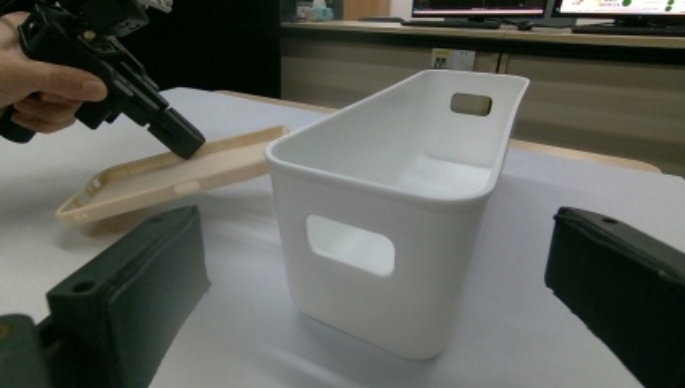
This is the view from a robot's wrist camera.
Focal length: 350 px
- Is the distance from the camera to the spot at pixel (614, 88) greater than the distance to the spot at pixel (89, 107)?
1. No
2. Yes
- 2. Yes
- In this picture, how far from the camera is the spot at pixel (217, 327)?
1. 5.6 centimetres
2. 10.2 centimetres
3. 18.8 centimetres
4. 3.0 centimetres
- 3. 18.8 centimetres
- Pick the farther one: the spot at pixel (527, 109) or the spot at pixel (196, 120).
1. the spot at pixel (527, 109)
2. the spot at pixel (196, 120)
- 1. the spot at pixel (527, 109)
- Is the spot at pixel (590, 159) in excess of 90 centimetres from the lens?
1. Yes
2. No
- 2. No
- Estimate how far from the lens the spot at pixel (669, 241) is.
1. 26.7 centimetres
2. 6.6 centimetres
3. 13.2 centimetres
- 1. 26.7 centimetres
